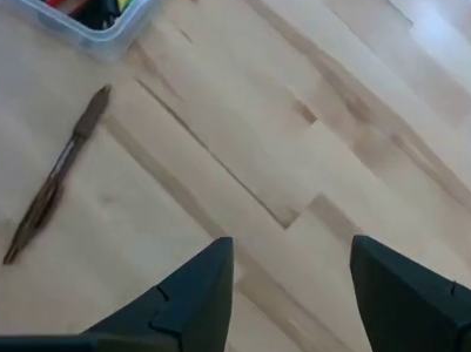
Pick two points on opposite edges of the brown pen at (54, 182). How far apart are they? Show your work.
Real span: about 14.4 cm
Endpoints: (9, 264), (110, 86)
Span in the image = sqrt((110 - 9)^2 + (264 - 86)^2) = 205 px
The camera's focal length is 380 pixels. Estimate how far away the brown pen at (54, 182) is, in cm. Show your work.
Distance = focal length * real span / span in the image = 380 * 14.4 / 205 = 26.7 cm
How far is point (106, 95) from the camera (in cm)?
28.9
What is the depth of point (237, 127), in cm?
30.4
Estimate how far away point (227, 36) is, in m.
0.32
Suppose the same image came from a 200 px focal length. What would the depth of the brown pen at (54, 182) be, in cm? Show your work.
Distance = focal length * real span / span in the image = 200 * 14.4 / 205 = 14.0 cm
